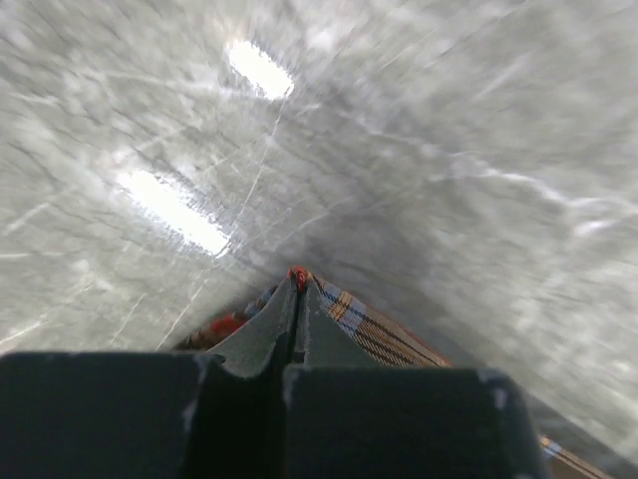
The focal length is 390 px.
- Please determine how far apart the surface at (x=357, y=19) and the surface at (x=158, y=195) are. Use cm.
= 12.4
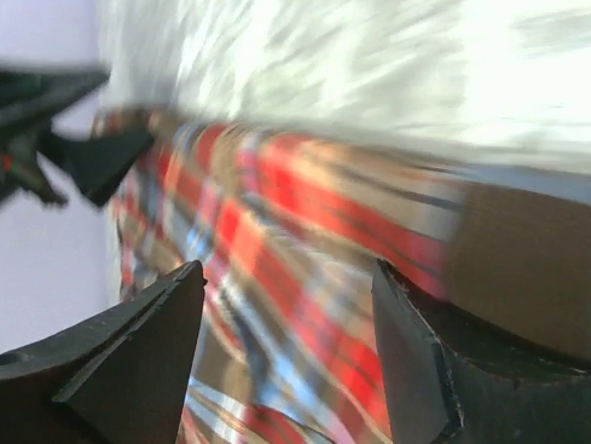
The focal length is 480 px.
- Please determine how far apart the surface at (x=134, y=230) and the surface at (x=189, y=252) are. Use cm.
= 17.6
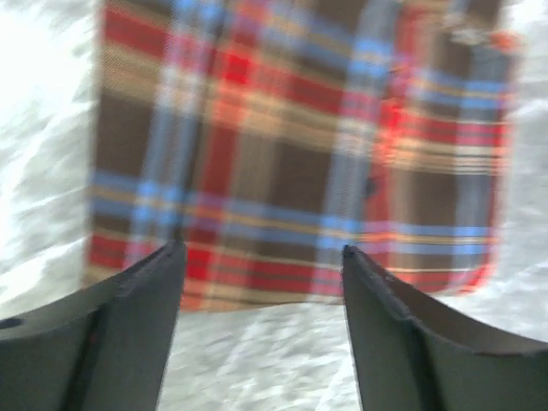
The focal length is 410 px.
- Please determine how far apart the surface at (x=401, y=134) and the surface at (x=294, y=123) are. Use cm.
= 8.9
